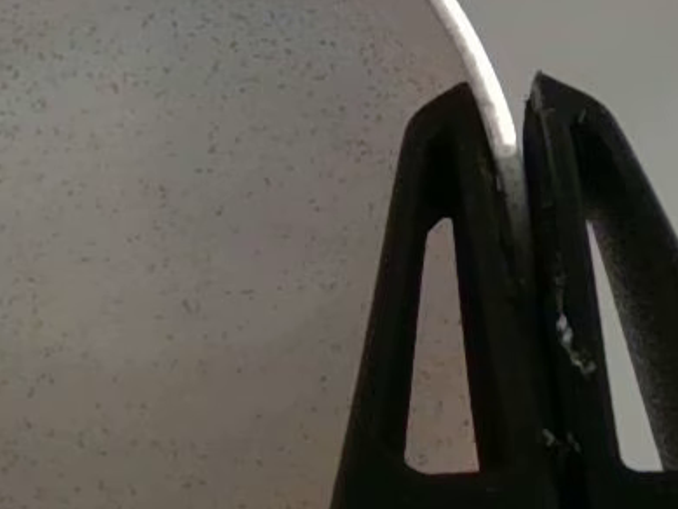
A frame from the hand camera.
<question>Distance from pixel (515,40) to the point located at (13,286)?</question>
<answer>Estimated: 173mm.</answer>
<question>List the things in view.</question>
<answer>A pair of black gripper fingers, a dark-speckled greyish surface with a pale curved rim, and a plain grey background.</answer>
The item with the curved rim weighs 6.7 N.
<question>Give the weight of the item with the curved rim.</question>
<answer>6.7 N</answer>
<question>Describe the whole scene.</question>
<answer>Two black gripper fingers with long cut-out slots come up from the lower right, closed around the pale, curved rim of something. A greyish surface with many small dark specks fills the left side, and a plain grey area lies to the right.</answer>
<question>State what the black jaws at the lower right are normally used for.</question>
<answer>They are normally used for grasping and holding objects.</answer>
